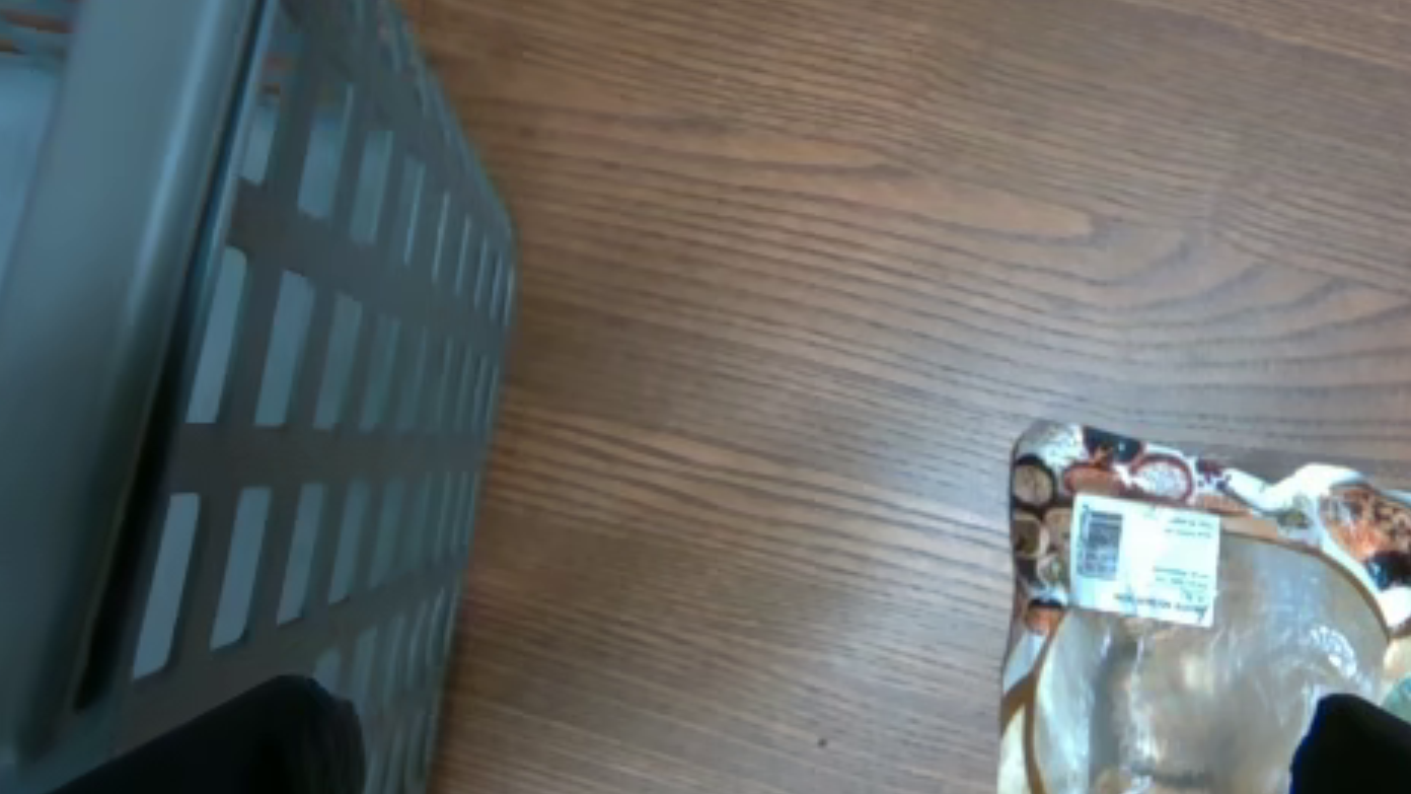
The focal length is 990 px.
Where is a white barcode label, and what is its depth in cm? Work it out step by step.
Location: (1141, 543)
Opposite edges: (1074, 551), (1216, 570)
Apparent size = sqrt((1216 - 1074)^2 + (570 - 551)^2) = 143 px
Real size: about 4.7 cm
Depth = focal length * real size / apparent size = 990 * 4.7 / 143 = 32.5 cm
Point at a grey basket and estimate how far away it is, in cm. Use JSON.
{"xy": [177, 229], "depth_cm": 10.6}
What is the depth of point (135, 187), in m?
0.104
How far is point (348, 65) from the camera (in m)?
0.168
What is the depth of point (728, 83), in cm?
38.6
